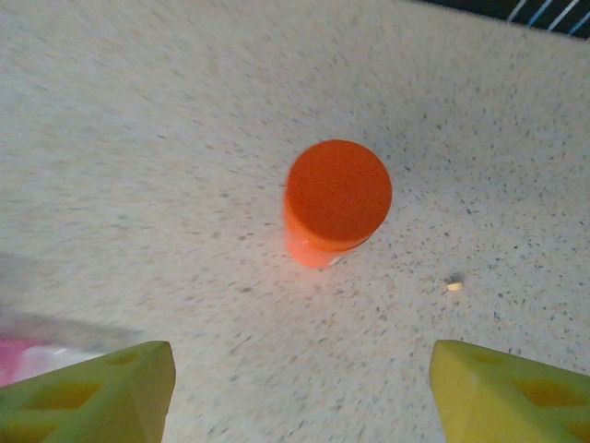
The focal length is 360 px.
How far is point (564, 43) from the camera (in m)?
0.318
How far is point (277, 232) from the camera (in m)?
0.273
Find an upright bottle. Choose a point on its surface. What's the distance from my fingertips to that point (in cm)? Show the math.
Where the fingertips would meet: at (301, 359), depth ≈ 9.3 cm
Upright bottle: at (337, 192), depth ≈ 16.8 cm
Ahead = object depth - fingertip depth = 16.8 - 9.3 = 7.5 cm
Right of the fingertips ≈ 1.8 cm
Down from the fingertips ≈ -5.0 cm
Distance = √(ahead² + right² + down²) = √(7.5² + 1.8² + (-5.0)²) = 9.2 cm
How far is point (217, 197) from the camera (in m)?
0.278
